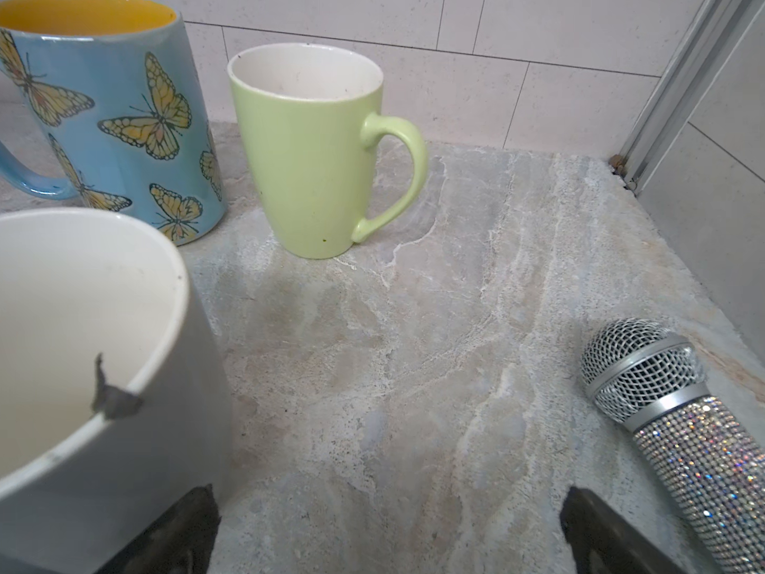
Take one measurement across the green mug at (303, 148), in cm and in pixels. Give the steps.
True span ≈ 8.8 cm
Edge pixels: (249, 167), (395, 117)
Span in pixels = √((395 − 249)² + (167 − 117)²) = 154 px
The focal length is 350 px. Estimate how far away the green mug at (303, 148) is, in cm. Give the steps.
Distance = focal length × true span / span in pixels = 350 × 8.8 / 154 = 20.0 cm
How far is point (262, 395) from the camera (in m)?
0.184
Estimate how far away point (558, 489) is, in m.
0.167
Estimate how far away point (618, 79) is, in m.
0.375
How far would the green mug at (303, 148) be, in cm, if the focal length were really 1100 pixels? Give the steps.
Distance = focal length × true span / span in pixels = 1100 × 8.8 / 154 = 62.9 cm
